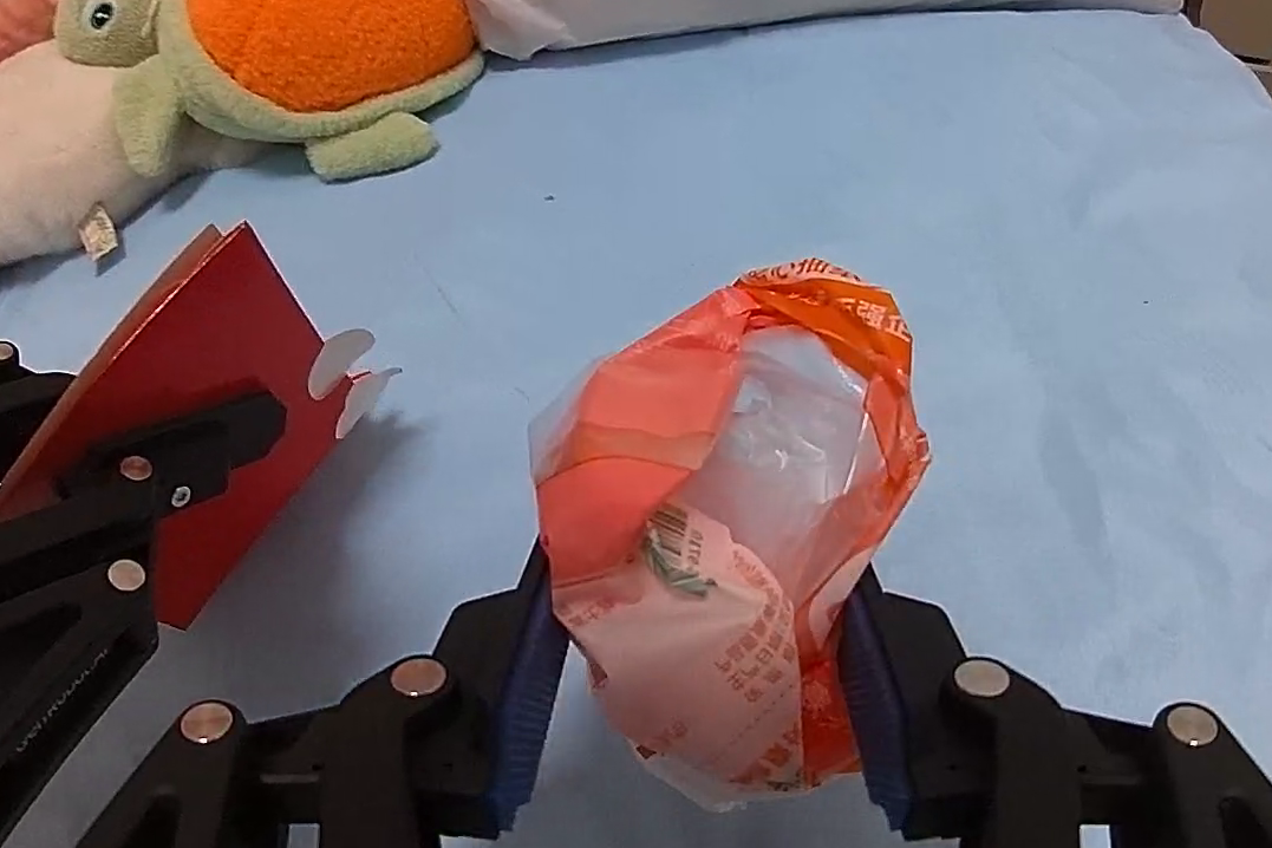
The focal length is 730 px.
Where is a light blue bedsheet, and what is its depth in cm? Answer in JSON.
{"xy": [1233, 473], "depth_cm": 19.6}
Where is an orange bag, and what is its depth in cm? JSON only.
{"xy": [729, 467], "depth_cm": 9.8}
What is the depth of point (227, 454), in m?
0.13
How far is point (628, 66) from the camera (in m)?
0.34
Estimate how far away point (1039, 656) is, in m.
0.17
